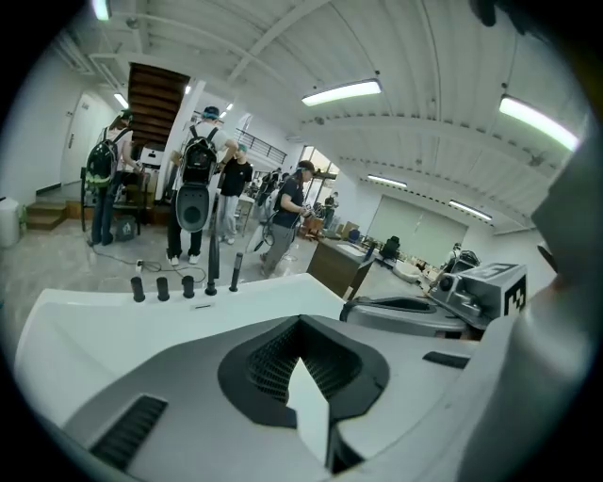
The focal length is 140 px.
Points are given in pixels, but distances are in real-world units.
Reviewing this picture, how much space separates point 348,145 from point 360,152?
1.319ft

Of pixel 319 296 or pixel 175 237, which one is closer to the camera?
pixel 319 296

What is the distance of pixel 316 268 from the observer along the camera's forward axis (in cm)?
137.5

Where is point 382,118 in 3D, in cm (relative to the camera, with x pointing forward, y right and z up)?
(160.9, 124.3, 189.1)

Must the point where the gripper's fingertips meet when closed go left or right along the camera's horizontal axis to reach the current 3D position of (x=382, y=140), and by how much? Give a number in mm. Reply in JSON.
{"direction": "right", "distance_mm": 1604}

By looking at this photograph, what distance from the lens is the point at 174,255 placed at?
1.239 meters

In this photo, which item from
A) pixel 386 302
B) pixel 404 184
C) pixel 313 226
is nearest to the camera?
pixel 386 302

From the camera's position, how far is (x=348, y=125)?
202.5cm

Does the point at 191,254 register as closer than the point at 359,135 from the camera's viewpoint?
Yes

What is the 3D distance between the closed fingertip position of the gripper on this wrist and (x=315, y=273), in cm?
130.5

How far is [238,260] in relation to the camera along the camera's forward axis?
56.3cm

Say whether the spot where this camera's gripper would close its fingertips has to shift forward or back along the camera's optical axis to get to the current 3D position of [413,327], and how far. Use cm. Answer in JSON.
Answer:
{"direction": "back", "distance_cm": 2.7}

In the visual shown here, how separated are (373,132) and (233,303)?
327.3 centimetres

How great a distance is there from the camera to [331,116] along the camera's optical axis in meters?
2.163

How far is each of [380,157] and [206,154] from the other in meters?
3.648

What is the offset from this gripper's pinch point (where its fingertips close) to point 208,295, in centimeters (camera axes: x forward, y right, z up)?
(40.5, -39.6, -17.7)

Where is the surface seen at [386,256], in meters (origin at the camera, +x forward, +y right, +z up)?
(4.695, 3.099, -0.584)

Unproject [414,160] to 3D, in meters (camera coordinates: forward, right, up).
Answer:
(2.331, 2.411, 1.717)

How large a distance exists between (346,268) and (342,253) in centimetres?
13.3

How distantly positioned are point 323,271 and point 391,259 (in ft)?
14.946

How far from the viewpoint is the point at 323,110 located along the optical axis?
80.94 inches

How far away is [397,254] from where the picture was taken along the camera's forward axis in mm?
4584

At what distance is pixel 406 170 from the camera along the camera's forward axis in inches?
112.59

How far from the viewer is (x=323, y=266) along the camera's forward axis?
4.324ft

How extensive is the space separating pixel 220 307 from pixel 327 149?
14.000 ft

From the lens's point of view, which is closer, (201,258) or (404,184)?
(201,258)

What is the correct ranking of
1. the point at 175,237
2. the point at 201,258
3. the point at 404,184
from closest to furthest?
the point at 175,237, the point at 201,258, the point at 404,184
